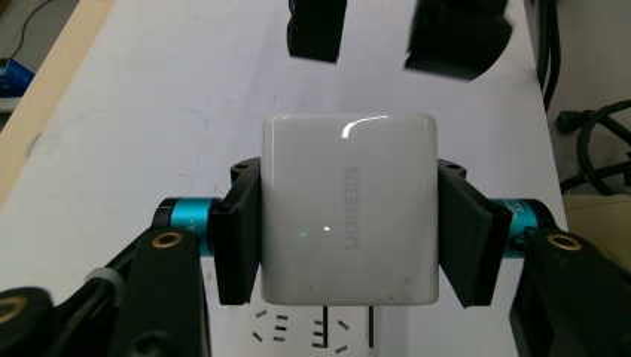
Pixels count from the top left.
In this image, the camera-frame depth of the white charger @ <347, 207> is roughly seven centimetres.
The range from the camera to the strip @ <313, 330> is twenty centimetres.
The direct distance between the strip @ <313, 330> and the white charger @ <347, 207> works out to sixteen centimetres.
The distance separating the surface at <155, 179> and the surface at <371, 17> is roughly twenty-seven centimetres.
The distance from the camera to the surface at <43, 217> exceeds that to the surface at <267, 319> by ten centimetres.
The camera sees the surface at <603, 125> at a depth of eighty-six centimetres.
